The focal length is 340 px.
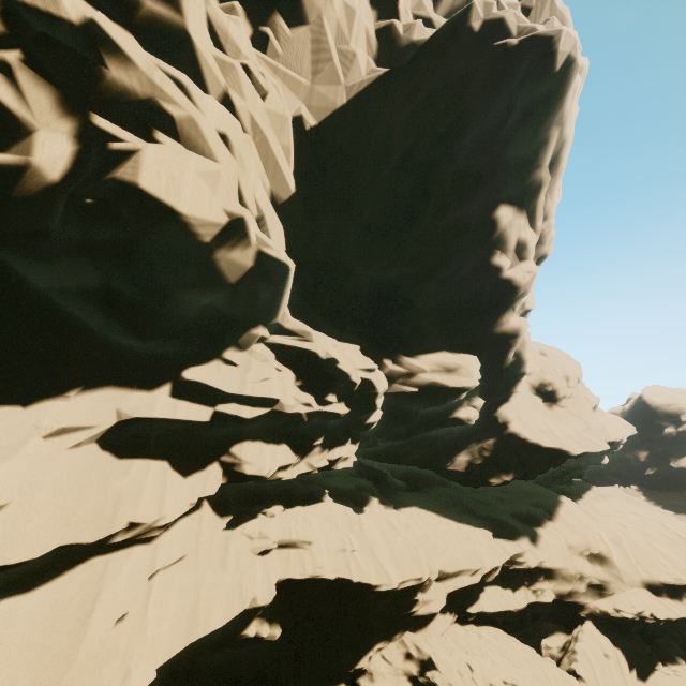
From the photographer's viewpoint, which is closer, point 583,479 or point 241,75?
point 241,75

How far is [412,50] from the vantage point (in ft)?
59.6

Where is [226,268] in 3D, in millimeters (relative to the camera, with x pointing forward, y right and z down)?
(9180, -3112, -1994)

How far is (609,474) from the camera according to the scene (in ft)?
234

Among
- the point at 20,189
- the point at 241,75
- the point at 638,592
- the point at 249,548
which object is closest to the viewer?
the point at 20,189

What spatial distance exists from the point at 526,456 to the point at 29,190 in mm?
28326

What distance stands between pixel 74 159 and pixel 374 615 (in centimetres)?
1917

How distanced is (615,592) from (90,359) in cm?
3071

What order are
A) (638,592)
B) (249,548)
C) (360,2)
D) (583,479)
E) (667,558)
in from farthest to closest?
(583,479), (667,558), (638,592), (360,2), (249,548)

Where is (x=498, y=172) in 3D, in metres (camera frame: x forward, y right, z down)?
(21.56, 9.80, -10.75)

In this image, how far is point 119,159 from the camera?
677 cm

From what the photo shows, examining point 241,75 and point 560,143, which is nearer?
point 241,75

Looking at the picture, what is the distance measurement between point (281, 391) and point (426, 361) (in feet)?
37.2

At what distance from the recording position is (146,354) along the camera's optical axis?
9.79 metres

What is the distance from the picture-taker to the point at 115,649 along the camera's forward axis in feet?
23.2

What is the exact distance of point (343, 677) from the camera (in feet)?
47.6

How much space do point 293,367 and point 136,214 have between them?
9403 millimetres

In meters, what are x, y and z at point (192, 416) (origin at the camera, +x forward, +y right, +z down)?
(10.45, -4.59, 2.24)

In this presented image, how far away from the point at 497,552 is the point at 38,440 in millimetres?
22301

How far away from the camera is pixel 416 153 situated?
19609mm

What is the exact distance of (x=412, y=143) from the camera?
1934 cm

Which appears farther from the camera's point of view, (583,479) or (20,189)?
(583,479)

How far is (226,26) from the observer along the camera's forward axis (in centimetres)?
1148
